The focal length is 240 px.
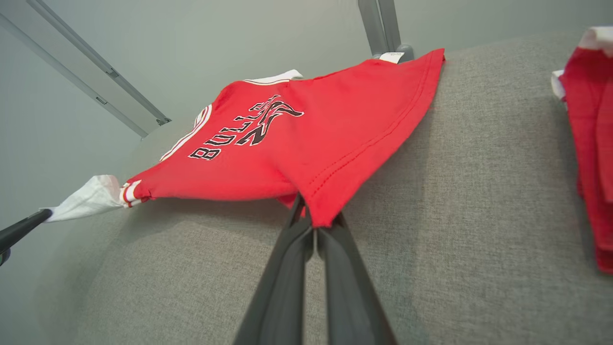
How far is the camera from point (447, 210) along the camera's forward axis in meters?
0.165

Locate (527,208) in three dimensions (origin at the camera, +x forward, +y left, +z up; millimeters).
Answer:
(144, -139, -24)

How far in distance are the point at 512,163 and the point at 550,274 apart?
76 millimetres

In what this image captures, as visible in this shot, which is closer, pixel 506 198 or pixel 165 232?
pixel 506 198

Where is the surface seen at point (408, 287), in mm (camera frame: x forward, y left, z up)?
(149, -65, -74)

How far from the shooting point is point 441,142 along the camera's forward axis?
0.199 metres

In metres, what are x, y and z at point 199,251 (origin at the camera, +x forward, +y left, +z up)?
(0.245, 0.112, -0.085)

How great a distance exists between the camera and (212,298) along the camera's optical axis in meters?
0.204

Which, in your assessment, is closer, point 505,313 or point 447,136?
point 505,313

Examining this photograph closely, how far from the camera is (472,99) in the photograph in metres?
0.214

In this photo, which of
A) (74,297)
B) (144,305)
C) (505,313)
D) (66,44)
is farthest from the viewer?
(66,44)

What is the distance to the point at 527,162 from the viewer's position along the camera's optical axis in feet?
0.526

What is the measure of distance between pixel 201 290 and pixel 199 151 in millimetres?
157

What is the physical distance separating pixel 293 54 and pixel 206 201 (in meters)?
0.491

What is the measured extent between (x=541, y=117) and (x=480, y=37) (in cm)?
42.0

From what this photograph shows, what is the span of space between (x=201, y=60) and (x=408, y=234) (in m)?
0.773

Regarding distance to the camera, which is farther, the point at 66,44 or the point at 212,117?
the point at 66,44

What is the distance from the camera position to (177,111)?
948 millimetres

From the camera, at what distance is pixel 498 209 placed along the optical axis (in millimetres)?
151

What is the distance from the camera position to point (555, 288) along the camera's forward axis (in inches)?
4.65

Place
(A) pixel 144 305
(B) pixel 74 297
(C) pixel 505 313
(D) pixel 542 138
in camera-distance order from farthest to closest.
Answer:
(B) pixel 74 297 → (A) pixel 144 305 → (D) pixel 542 138 → (C) pixel 505 313

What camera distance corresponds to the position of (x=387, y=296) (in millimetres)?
151

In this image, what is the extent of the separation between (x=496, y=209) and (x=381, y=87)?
15.8cm
